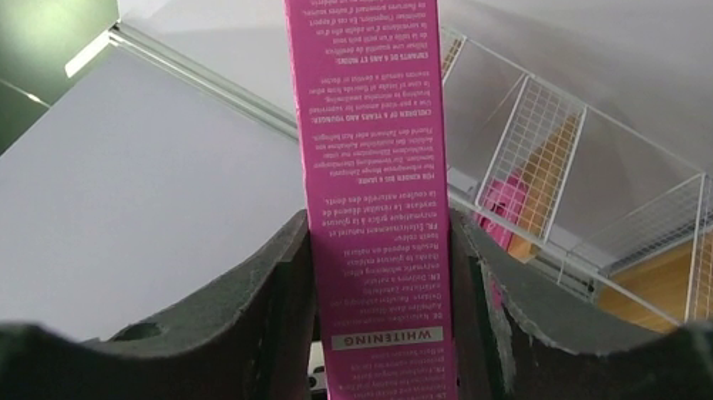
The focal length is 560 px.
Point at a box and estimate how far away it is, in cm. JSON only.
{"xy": [366, 202], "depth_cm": 12.8}
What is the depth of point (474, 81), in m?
0.738
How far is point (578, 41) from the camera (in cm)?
63.3
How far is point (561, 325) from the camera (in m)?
0.075
